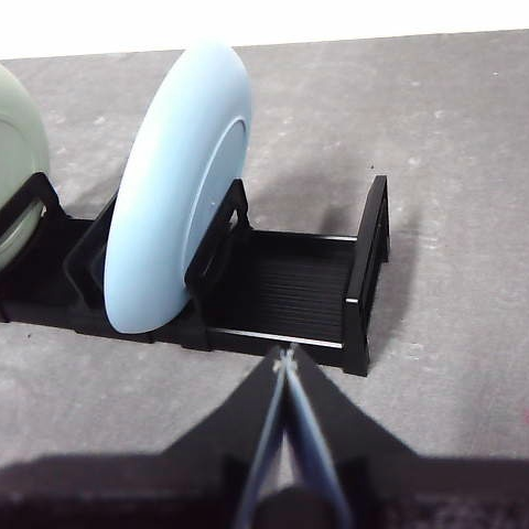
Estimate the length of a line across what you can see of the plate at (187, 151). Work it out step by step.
True size ≈ 17.5 cm
Edge pixels: (116, 328), (232, 51)
Apparent size = √((232 - 116)² + (328 - 51)²) = 300 px
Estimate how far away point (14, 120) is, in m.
0.391
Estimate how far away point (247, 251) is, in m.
0.417
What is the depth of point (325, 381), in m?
0.107
